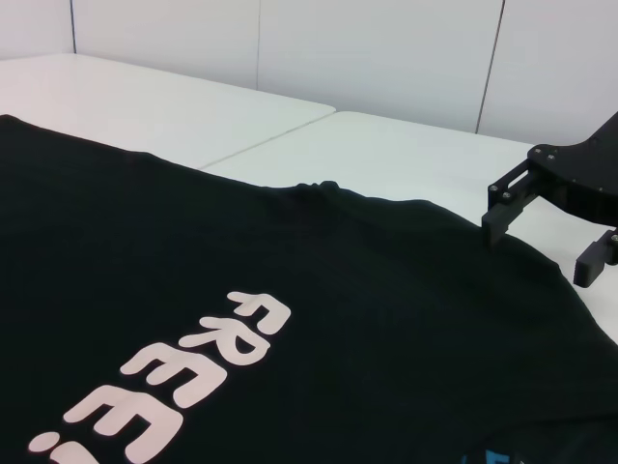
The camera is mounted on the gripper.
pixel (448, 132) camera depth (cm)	83.2
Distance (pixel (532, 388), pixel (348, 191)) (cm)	28.7
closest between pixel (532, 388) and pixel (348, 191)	pixel (532, 388)
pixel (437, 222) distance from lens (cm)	51.4
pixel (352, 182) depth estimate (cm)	61.9
